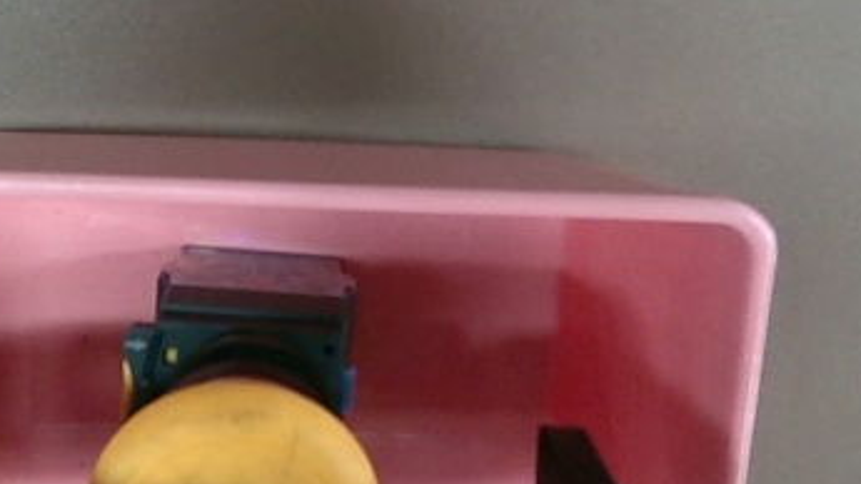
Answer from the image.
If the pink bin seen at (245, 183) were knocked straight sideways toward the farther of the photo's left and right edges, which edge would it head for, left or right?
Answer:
Right.
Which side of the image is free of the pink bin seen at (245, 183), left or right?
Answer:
Right.
